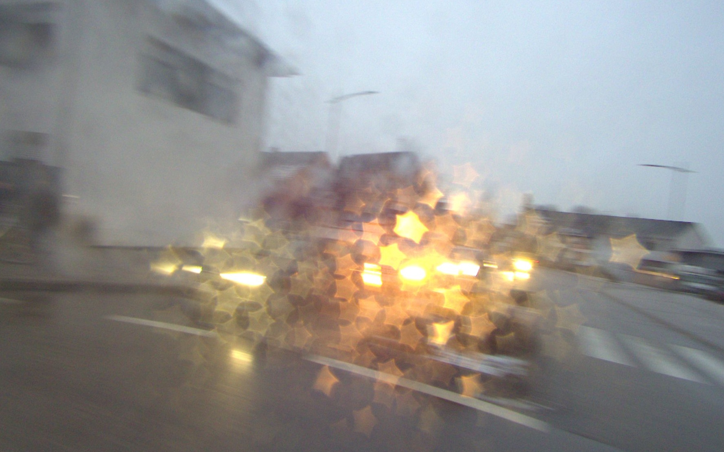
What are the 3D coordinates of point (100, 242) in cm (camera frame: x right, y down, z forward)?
(-753, 47, 1165)

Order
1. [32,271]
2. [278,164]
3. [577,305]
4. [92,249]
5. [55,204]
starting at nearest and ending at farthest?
[32,271] → [55,204] → [92,249] → [577,305] → [278,164]

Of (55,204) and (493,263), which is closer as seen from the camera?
(55,204)

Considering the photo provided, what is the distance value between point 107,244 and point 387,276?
8.20 metres

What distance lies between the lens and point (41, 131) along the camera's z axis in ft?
36.5

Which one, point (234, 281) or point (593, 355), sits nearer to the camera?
point (234, 281)

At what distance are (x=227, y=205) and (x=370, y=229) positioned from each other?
17.4 metres

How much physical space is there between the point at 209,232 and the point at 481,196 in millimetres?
28752

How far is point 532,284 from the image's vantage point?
43.0 feet

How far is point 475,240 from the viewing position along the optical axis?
125 ft

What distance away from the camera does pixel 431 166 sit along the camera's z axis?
21.3 metres

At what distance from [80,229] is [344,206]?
24.0m

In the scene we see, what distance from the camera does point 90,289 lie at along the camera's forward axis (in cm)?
725

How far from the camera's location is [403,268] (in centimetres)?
1127

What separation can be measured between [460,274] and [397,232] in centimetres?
1536

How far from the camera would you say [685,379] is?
6170 millimetres

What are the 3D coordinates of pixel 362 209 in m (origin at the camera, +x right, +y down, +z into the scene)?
(0.08, -1.25, 32.52)

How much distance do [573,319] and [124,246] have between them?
1347cm

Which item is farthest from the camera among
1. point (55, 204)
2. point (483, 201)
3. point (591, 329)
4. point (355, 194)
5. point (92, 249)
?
point (483, 201)

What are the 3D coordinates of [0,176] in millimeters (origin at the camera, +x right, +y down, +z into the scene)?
(-8657, -1150, 9793)

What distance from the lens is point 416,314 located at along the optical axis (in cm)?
641

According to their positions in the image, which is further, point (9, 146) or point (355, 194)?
point (355, 194)

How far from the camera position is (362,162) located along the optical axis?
3759 centimetres
